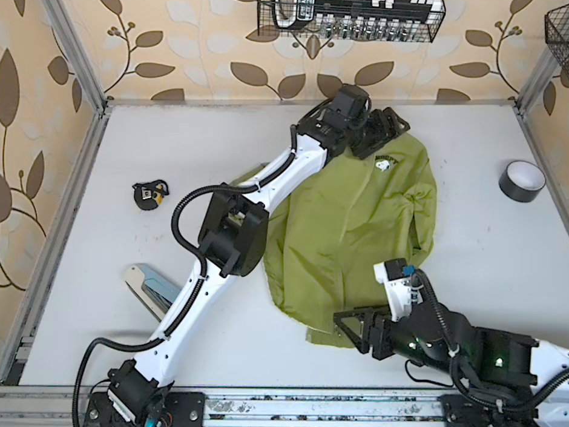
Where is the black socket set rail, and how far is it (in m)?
(351, 10), 0.860 m
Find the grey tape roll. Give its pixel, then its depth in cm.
(520, 181), 105.9 cm
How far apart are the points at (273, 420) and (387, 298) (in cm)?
30.5
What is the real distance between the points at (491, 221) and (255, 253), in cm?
60.4
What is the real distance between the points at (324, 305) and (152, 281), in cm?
33.8
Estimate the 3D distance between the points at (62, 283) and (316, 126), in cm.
63.0
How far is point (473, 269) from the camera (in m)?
0.913
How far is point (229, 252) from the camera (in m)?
0.678
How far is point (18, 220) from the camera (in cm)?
91.4
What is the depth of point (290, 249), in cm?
89.6
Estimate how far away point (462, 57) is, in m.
1.143
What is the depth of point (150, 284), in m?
0.876
